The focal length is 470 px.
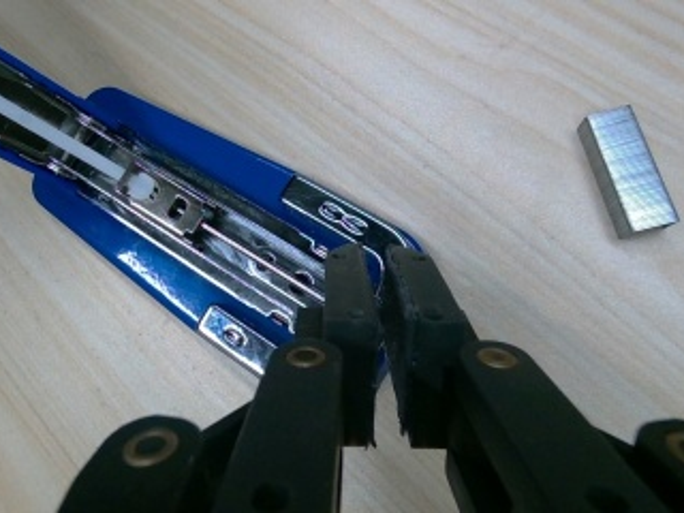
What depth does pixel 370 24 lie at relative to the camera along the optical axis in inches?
6.27

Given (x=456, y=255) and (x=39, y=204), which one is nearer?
(x=456, y=255)

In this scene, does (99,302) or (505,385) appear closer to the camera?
(505,385)

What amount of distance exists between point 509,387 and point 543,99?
114 mm

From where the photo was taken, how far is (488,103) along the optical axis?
147mm

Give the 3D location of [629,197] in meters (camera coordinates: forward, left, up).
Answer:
(0.127, -0.078, 0.016)

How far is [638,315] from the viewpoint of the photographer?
128 mm

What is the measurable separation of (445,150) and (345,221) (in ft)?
0.13

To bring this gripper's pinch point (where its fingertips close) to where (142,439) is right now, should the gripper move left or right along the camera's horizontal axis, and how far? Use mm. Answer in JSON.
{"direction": "left", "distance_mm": 31}

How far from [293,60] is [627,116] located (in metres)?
0.11

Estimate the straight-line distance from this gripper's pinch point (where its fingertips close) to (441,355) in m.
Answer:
0.05

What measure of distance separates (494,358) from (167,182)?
11.9cm

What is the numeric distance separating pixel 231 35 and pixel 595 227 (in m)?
0.14

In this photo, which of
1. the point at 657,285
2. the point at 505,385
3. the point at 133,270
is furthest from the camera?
the point at 133,270

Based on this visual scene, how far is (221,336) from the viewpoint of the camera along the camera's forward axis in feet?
0.46

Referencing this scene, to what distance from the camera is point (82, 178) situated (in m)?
0.15

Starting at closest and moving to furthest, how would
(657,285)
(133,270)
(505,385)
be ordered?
1. (505,385)
2. (657,285)
3. (133,270)

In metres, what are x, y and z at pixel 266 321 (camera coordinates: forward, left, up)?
(0.137, 0.022, -0.019)

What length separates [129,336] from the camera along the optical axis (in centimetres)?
15.0

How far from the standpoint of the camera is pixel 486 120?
0.479ft

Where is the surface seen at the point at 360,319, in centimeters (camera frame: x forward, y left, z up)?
(7.0, -0.3, -1.0)

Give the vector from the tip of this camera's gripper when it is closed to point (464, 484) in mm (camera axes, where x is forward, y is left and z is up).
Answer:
(-47, -10, -26)

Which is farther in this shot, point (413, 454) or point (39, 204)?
point (39, 204)

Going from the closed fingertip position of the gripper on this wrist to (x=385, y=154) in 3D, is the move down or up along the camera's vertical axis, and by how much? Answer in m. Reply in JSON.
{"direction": "up", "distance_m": 0.039}

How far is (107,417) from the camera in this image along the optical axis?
5.73 inches

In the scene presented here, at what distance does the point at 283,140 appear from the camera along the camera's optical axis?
156 mm
